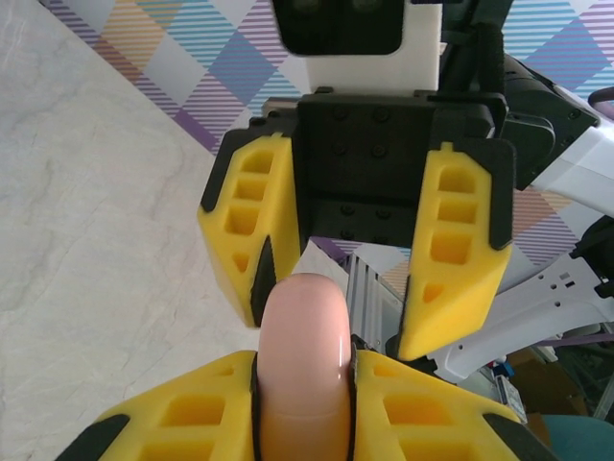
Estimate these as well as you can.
<question>For this image, is the surface at (175, 26) less than 10 in away from the camera?</question>
<answer>Nope.</answer>
<question>Work out which of the surface at (558, 193) and the surface at (408, 230) is closer to the camera.</question>
<answer>surface at (408, 230)</answer>
<question>Range to the surface at (117, 208), in inches?</question>
<answer>17.6</answer>
